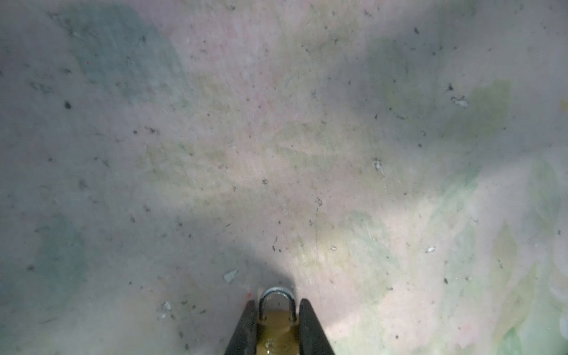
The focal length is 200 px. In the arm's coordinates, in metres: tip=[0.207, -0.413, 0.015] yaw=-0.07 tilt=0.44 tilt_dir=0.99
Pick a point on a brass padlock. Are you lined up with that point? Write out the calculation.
Brass padlock: at (277, 325)
Spot straight below the gripper: (274, 309)
Error right in the image ≈ -0.002 m
Error up in the image ≈ 0.003 m
Image right, in the arm's axes = (cos(yaw), sin(yaw)) = (cos(-0.07), sin(-0.07)) = (0.998, -0.070)
Image up, in the arm's axes = (-sin(yaw), cos(yaw)) = (0.070, 0.998)
Move = error right × image right + error up × image up = -0.002 × (0.998, -0.070) + 0.003 × (0.070, 0.998) = (-0.002, 0.003) m
Goal = tip + move = (0.207, -0.413) + (-0.002, 0.003) = (0.205, -0.410) m
Length of the move = √((-0.002)² + 0.003²) = 0.004 m
Lined up (within 0.02 m)? 0.004 < 0.02, so yes
